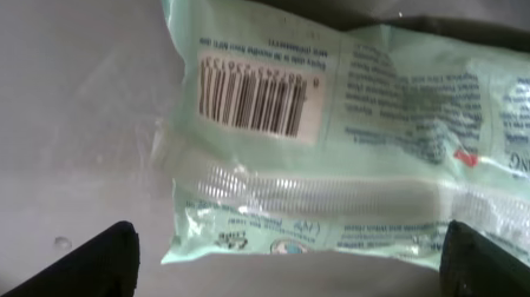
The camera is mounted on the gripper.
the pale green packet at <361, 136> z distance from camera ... 8.8cm
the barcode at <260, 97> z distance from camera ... 8.4cm
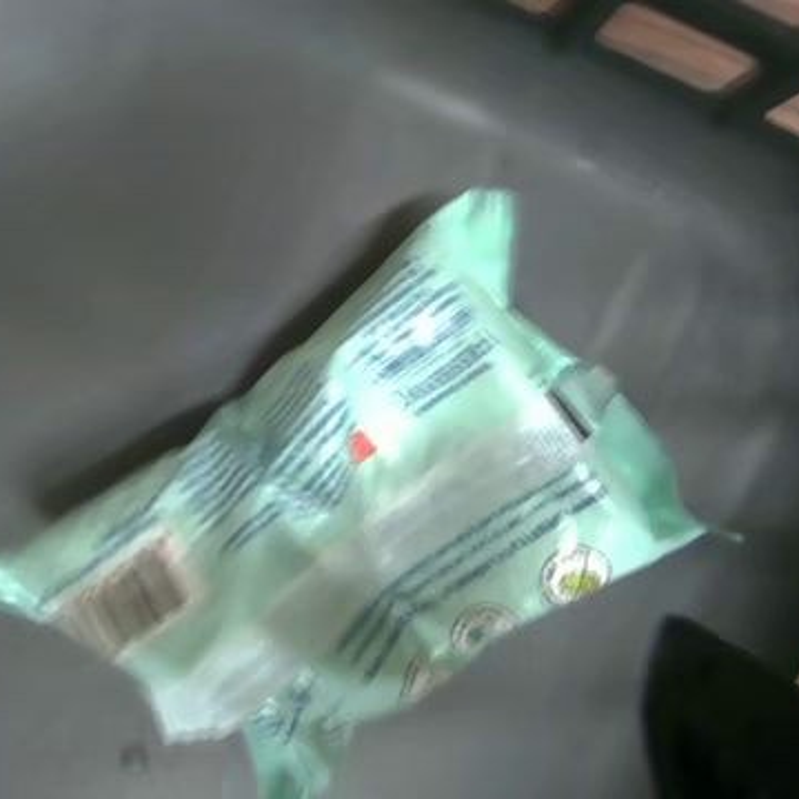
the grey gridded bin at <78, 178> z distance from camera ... 15.9cm
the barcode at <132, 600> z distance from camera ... 13.4cm
